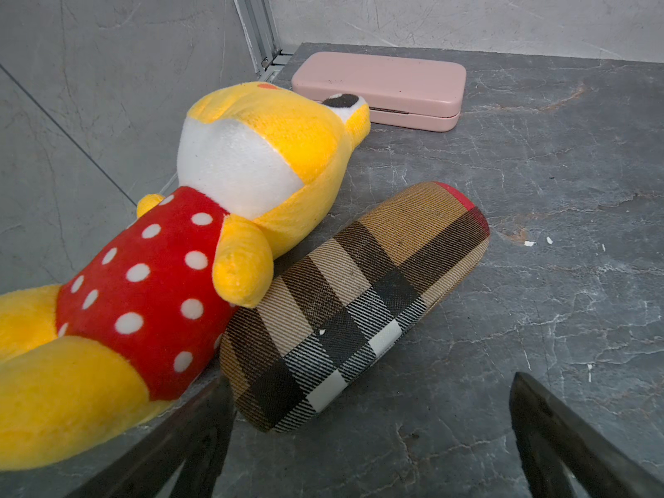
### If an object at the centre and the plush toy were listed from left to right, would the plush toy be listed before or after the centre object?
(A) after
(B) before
(B) before

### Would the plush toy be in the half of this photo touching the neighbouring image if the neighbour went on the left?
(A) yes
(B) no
(A) yes

